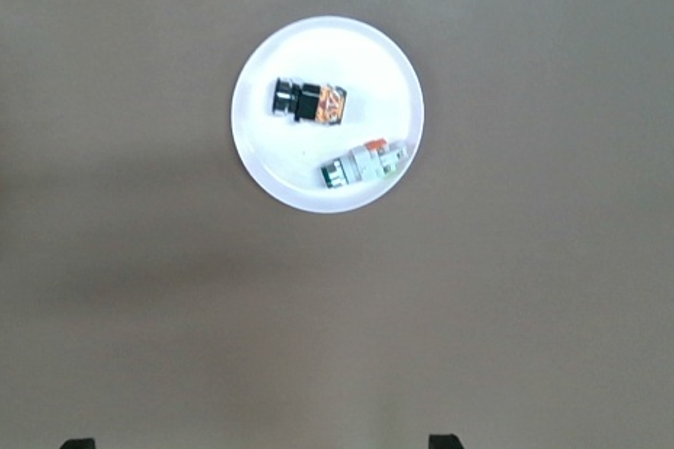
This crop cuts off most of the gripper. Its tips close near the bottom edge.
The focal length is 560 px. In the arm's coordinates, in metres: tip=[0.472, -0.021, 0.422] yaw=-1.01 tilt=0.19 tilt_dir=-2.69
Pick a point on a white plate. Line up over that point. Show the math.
White plate: pixel (343, 51)
Going straight down, the gripper lands at: (293, 174)
Gap right in the image ≈ 0.049 m
Gap up in the image ≈ 0.117 m
Image right, in the arm's axes = (cos(yaw), sin(yaw)) = (cos(-1.01), sin(-1.01)) = (0.532, -0.847)
Image up, in the arm's axes = (-sin(yaw), cos(yaw)) = (0.847, 0.532)
Move = gap right · image right + gap up · image up = 0.049 · (0.532, -0.847) + 0.117 · (0.847, 0.532) = (0.125, 0.021) m
New position = tip + move = (0.472, -0.021) + (0.125, 0.021) = (0.597, 0.000) m
Distance to move = √(0.125² + 0.021²) = 0.127 m
Lined up to begin with (within 0.02 m)? 0.127 ≥ 0.02, so no
